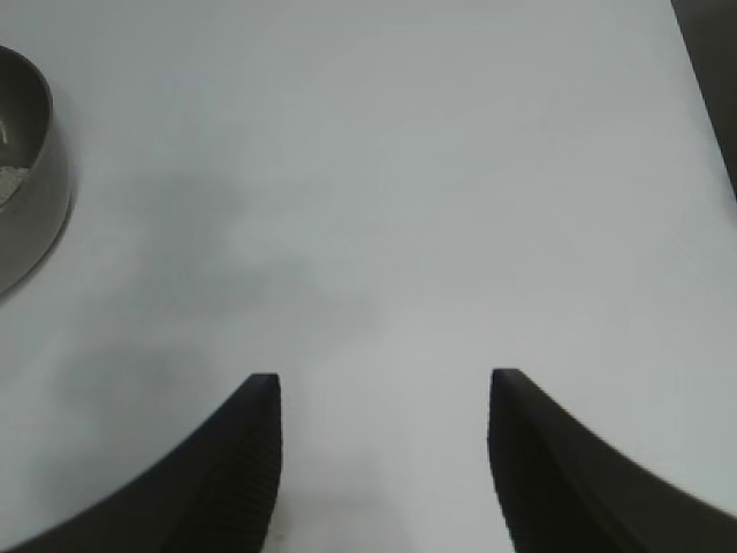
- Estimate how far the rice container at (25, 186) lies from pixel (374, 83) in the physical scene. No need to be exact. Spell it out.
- two hundred twenty-six millimetres
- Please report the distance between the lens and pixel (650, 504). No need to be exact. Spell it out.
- seventy-two millimetres
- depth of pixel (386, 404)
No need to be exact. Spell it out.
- two hundred ninety-one millimetres
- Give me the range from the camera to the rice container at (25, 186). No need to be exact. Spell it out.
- two hundred eighty-one millimetres
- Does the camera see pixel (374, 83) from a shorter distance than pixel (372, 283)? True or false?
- false
